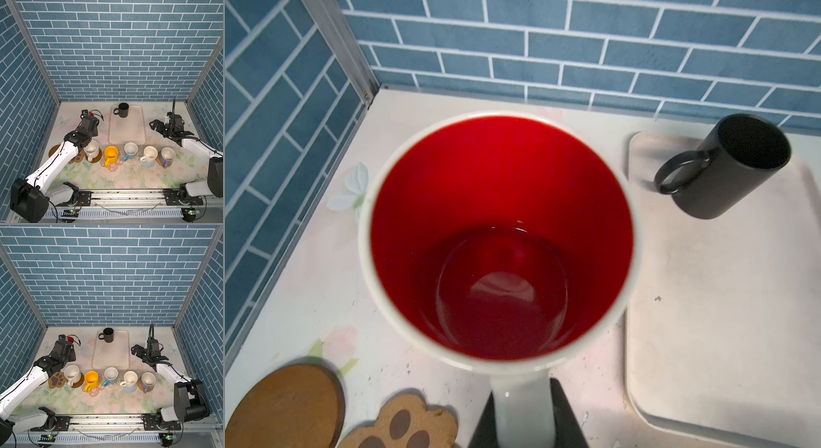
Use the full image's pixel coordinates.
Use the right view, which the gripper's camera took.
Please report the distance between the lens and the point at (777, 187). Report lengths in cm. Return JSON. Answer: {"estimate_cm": 37.8}
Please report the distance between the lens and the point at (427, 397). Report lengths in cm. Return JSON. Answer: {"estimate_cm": 25.9}
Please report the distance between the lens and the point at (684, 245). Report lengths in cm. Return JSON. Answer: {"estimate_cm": 33.4}
